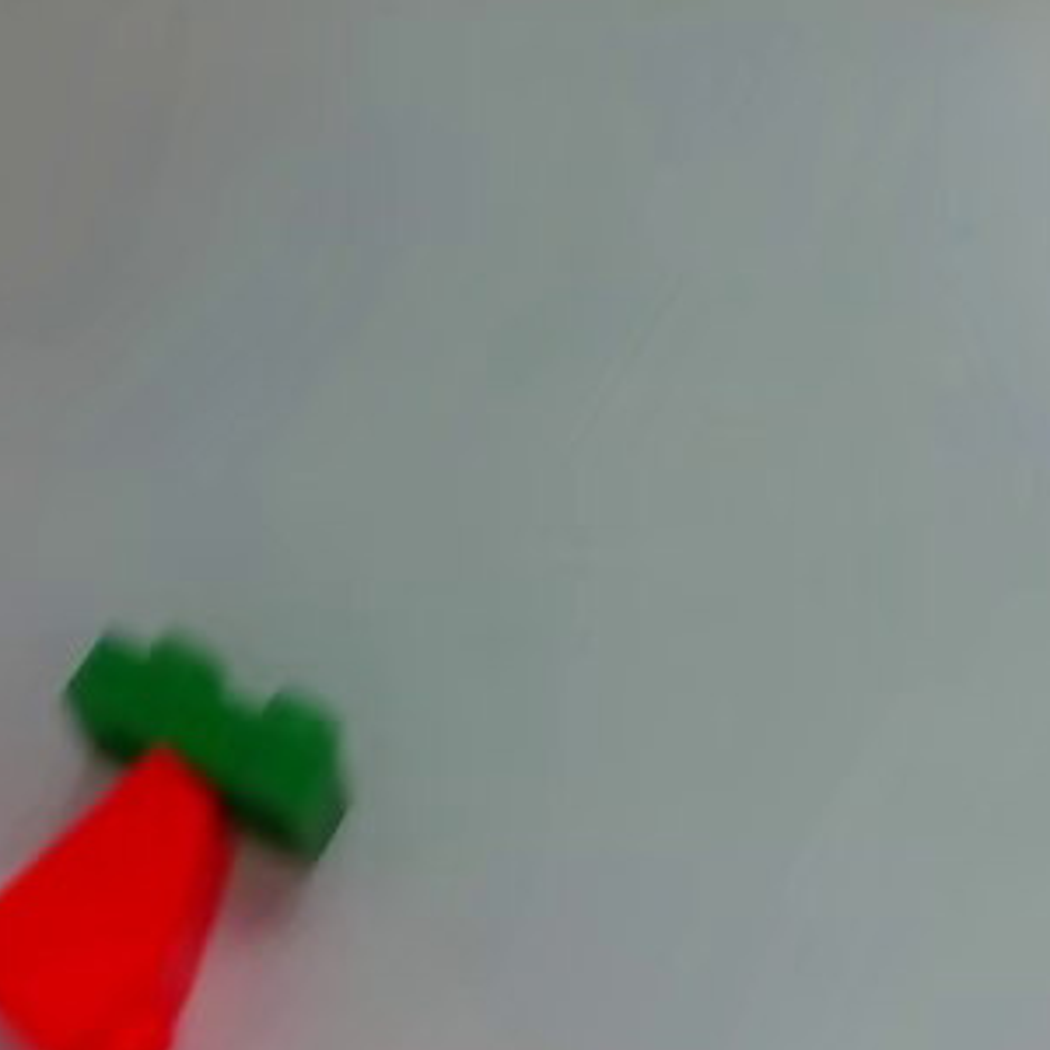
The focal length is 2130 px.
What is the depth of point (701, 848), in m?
0.239
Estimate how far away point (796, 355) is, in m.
0.267
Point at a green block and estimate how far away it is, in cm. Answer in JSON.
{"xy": [264, 757], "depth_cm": 23.6}
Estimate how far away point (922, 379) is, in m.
0.264
